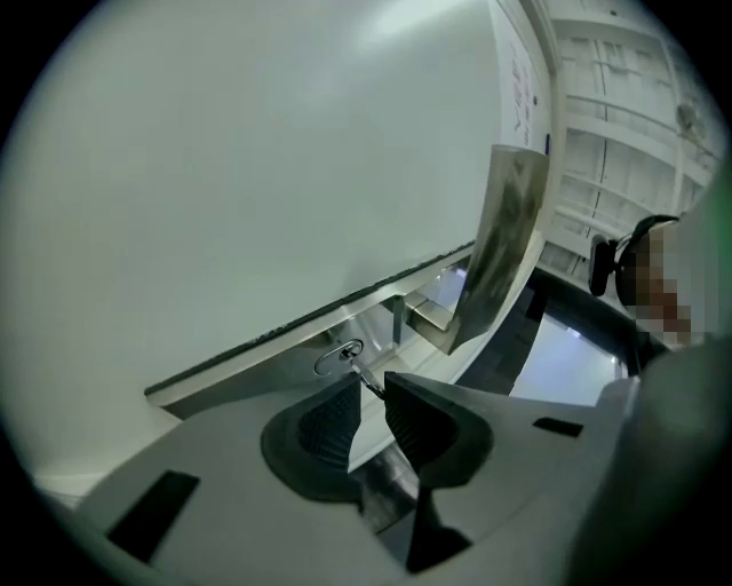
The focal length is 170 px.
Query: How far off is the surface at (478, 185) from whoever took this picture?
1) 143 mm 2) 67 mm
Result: 1) 143 mm
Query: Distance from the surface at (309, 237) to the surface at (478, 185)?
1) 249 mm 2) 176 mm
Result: 2) 176 mm
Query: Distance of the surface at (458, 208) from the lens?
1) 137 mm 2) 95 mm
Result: 1) 137 mm
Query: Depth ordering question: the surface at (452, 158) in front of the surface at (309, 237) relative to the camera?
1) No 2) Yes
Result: 1) No
